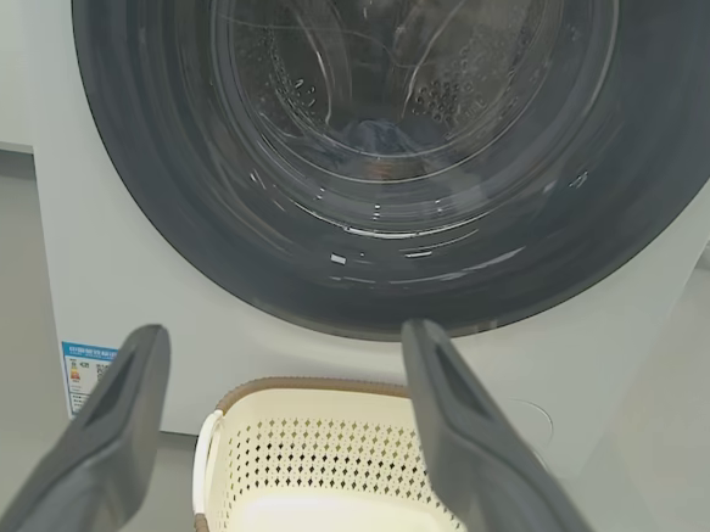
Q1. which one closer to camera, pixel <233, 325> or pixel <255, 272>?
A1. pixel <255, 272>

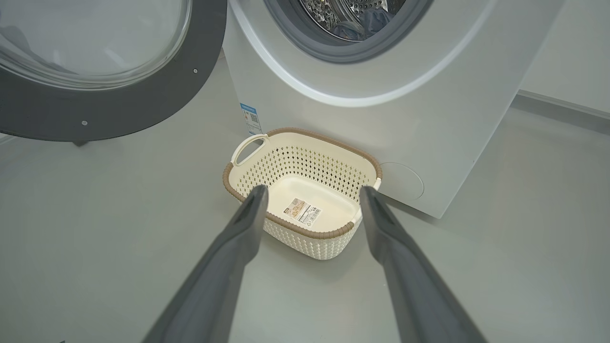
Q2. which one closer to camera, pixel <548, 264> or pixel <557, 213>?
A2. pixel <548, 264>

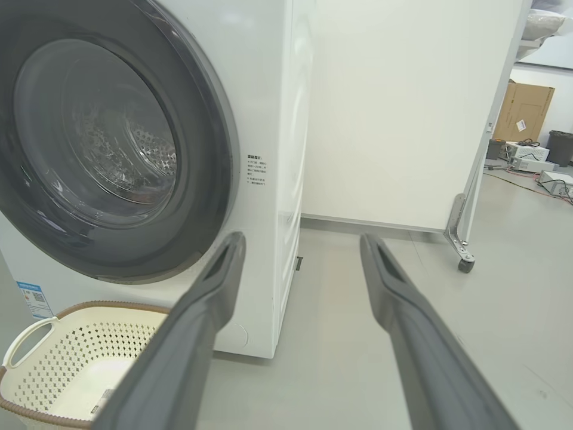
Q3. which one closer to camera, the cardboard box at <523, 112> or pixel <313, 233>?
A3. pixel <313, 233>

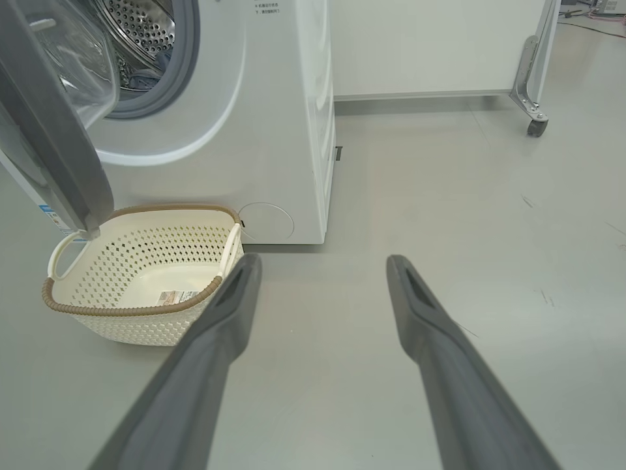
Q4. which one closer to camera, pixel <79, 390> or the caster wheel at <536, 125>?
A4. pixel <79, 390>

